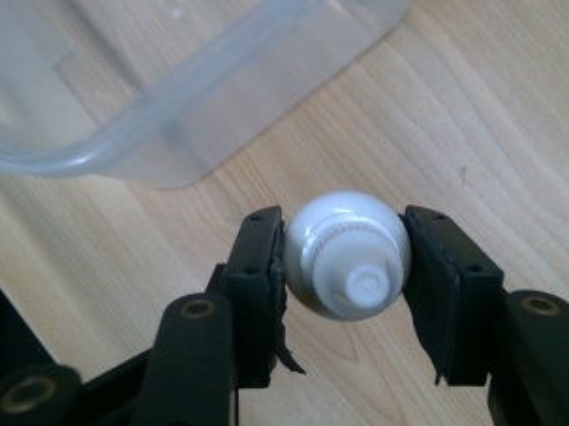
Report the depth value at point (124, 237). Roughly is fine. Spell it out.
two hundred ten millimetres
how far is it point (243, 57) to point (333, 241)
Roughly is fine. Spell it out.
one hundred fifty-six millimetres
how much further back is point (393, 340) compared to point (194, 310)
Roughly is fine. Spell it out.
one hundred twenty-nine millimetres
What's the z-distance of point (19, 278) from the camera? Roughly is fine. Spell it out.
two hundred twelve millimetres
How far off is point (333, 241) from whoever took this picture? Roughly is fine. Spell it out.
eighty-one millimetres
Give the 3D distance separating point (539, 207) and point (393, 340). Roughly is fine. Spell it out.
one hundred millimetres
